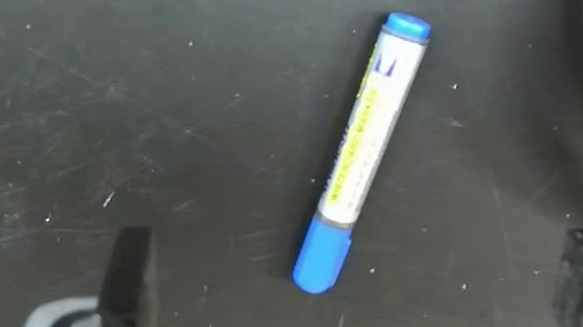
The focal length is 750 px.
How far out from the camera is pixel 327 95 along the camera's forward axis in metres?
0.320

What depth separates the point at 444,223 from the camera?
35.1 cm

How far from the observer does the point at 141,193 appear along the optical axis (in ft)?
1.085

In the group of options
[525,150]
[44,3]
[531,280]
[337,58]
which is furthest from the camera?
[531,280]

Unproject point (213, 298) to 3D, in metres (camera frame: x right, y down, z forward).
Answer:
(-0.038, 0.065, 0.357)

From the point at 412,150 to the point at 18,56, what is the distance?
17.2 centimetres

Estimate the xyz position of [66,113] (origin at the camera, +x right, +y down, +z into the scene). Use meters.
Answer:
(-0.096, -0.021, 0.312)

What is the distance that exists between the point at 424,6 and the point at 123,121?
133mm

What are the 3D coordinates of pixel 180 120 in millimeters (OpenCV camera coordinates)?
(-48, -19, 318)

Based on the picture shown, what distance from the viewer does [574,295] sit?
0.529 feet

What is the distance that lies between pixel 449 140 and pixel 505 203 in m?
0.043

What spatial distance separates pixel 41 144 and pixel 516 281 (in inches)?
9.03

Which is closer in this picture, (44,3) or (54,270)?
(44,3)

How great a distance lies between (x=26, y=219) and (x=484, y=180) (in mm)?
206

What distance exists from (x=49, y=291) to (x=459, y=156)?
199 millimetres

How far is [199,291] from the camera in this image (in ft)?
1.165

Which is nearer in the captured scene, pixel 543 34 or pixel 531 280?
pixel 543 34

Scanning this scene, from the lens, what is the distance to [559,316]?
0.550 feet

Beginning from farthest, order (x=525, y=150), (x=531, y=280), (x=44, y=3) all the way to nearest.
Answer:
1. (x=531, y=280)
2. (x=525, y=150)
3. (x=44, y=3)

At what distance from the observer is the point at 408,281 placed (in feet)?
1.190

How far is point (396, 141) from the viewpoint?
1.088 feet

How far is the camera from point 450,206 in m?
0.348

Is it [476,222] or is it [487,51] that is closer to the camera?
[487,51]
